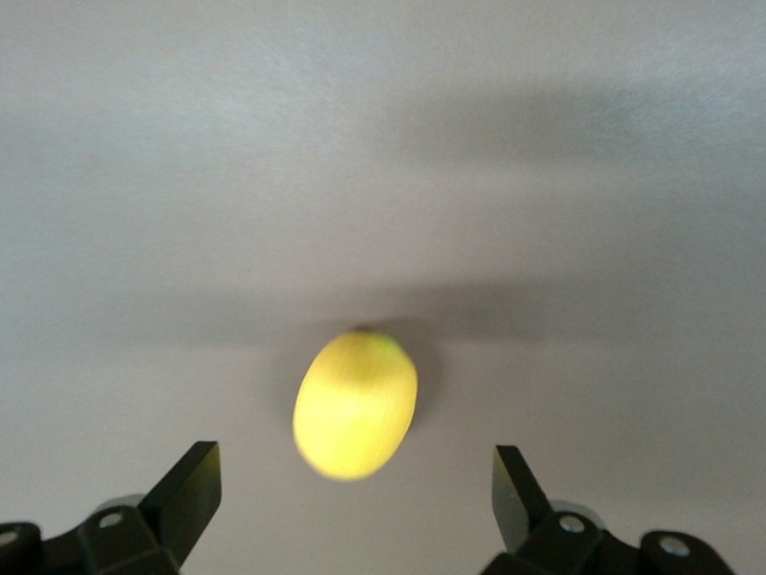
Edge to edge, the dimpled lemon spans 5.9 centimeters.
